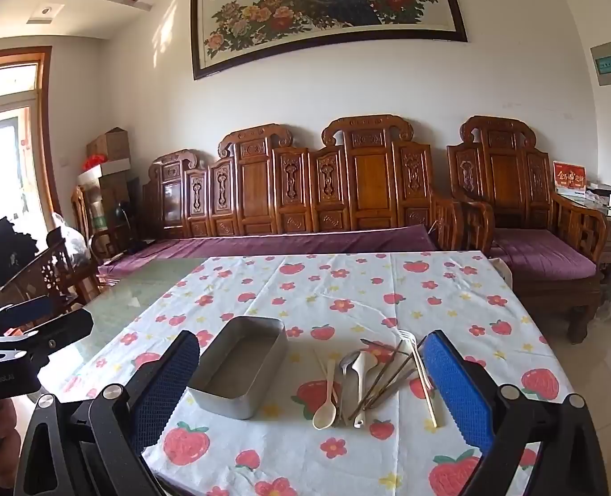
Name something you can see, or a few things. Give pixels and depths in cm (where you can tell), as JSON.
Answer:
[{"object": "metal spoon", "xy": [347, 363], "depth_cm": 44.7}, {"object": "empty metal box", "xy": [238, 372], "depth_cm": 46.0}, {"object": "glass-topped table", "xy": [135, 291]}, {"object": "carved wooden sofa", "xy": [314, 197], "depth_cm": 157.9}, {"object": "cream spoon", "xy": [326, 410], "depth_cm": 36.0}, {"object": "strawberry tablecloth", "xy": [358, 287], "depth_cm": 70.6}]

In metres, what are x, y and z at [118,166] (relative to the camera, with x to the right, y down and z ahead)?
(-1.503, -0.669, 1.774)

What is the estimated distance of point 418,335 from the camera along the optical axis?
1.604 ft

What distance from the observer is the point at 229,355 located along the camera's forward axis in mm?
505

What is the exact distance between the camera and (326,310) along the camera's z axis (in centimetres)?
62.5

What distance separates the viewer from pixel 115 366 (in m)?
0.474

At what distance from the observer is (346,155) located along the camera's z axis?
4.901 ft

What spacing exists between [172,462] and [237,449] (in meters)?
0.105

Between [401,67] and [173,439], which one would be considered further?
[401,67]

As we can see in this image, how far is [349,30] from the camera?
1249 mm

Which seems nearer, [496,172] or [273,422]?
[273,422]

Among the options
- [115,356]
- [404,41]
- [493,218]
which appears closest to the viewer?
[115,356]

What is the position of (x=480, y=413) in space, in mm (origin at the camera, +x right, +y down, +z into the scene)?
(53, 50, 60)

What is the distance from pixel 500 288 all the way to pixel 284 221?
1266 millimetres

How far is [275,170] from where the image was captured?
1.625m

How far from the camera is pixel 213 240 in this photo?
5.559 ft

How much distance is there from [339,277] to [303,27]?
1.554 metres

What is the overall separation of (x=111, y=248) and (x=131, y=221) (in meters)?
0.267
